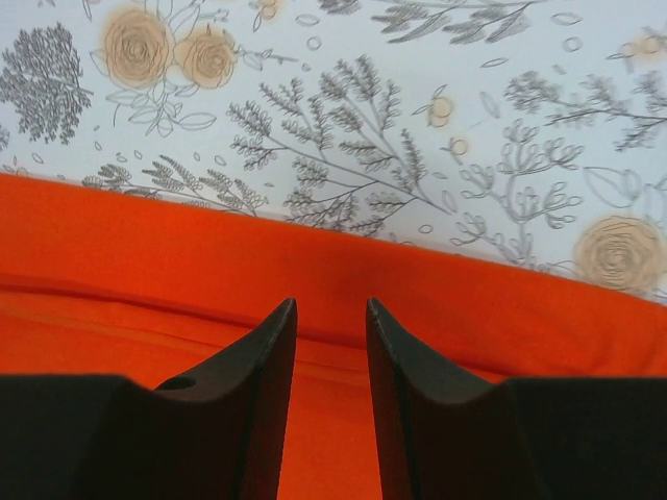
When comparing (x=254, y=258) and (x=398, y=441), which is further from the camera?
(x=254, y=258)

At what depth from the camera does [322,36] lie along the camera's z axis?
0.196m

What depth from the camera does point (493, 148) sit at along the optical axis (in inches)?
7.47

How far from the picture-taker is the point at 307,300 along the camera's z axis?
0.687 ft

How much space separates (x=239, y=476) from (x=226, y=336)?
0.531 ft

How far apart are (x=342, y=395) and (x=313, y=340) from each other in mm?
34

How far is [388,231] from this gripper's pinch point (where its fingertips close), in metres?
0.068

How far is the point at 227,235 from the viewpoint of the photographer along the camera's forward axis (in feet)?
0.689

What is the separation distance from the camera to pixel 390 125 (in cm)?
19.6

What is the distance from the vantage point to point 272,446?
0.299 ft

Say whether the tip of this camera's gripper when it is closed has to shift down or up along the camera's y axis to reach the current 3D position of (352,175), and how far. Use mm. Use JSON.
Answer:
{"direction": "up", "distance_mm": 58}

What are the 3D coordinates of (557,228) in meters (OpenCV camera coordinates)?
(0.104, -0.012, 0.190)

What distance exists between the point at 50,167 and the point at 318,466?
226 mm

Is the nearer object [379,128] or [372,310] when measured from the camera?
[372,310]

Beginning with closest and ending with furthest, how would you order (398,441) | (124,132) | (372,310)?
(398,441) → (372,310) → (124,132)

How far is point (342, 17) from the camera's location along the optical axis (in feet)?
0.635

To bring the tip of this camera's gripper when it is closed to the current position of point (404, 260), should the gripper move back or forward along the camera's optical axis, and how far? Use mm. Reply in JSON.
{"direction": "forward", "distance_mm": 47}

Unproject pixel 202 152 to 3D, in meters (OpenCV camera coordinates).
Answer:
(-0.069, -0.053, 0.214)

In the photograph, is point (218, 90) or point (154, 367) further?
point (154, 367)

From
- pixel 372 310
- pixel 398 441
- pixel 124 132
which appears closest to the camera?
pixel 398 441

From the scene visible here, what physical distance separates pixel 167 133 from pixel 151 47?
4.5cm

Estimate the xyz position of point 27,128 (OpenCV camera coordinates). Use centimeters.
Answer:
(-17.4, -7.1, 22.9)

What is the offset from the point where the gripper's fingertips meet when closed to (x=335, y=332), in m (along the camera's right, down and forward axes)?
(0.002, 0.021, 0.063)

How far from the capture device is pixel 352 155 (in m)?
0.201

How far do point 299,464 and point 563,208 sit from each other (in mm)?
191

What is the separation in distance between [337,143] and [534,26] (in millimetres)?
102

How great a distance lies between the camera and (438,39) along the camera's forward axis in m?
0.188
